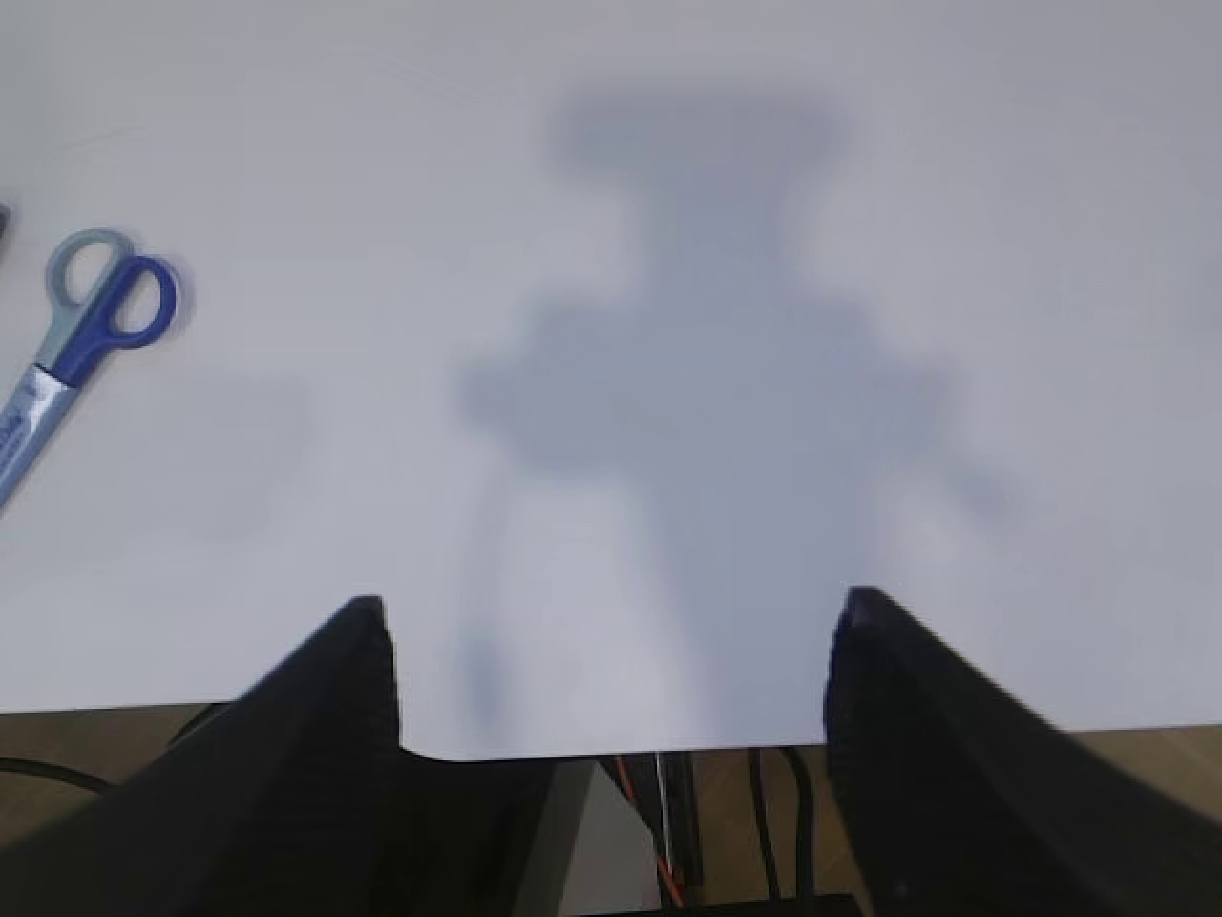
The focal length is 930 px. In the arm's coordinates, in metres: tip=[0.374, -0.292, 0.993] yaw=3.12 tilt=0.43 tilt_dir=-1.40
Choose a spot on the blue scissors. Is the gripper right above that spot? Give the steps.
Blue scissors: at (86, 333)
Spot straight below the gripper: (648, 492)
Gap right in the image ≈ -0.202 m
Gap up in the image ≈ 0.058 m
Image right, in the arm's axes = (cos(yaw), sin(yaw)) = (cos(3.12), sin(3.12)) = (-1.000, 0.022)
Image up, in the arm's axes = (-sin(yaw), cos(yaw)) = (-0.022, -1.000)
Move = gap right * image right + gap up * image up = -0.202 * (-1.000, 0.022) + 0.058 * (-0.022, -1.000) = (0.201, -0.062) m
Goal = tip + move = (0.374, -0.292) + (0.201, -0.062) = (0.575, -0.354) m
Distance to move = sqrt(0.201^2 + (-0.062)^2) = 0.210 m
Lined up (within 0.02 m)? 0.210 >= 0.02, so no
